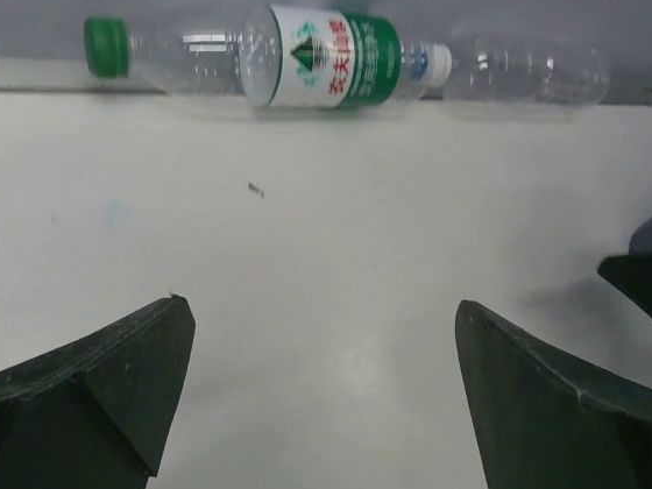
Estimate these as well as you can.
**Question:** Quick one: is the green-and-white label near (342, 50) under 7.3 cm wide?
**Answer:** yes

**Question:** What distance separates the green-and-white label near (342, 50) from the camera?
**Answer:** 31.6 cm

